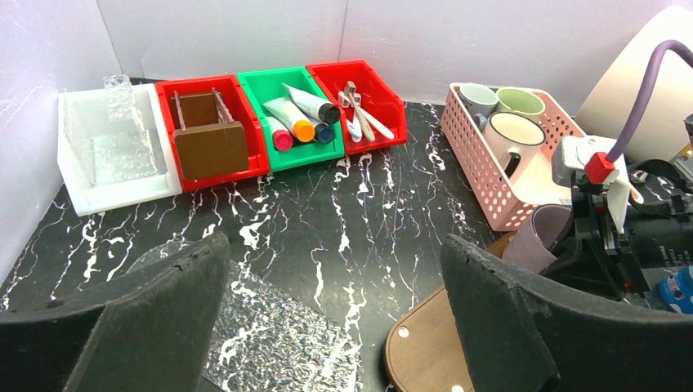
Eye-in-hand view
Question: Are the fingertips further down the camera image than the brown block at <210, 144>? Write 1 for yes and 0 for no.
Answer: 1

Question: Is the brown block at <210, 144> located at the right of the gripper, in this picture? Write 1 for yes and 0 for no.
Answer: 0

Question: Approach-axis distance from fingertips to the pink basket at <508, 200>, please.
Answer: roughly 22.7cm

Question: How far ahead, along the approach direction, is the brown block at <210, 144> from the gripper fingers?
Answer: roughly 22.8cm

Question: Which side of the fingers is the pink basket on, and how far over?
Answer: right: 23.4cm

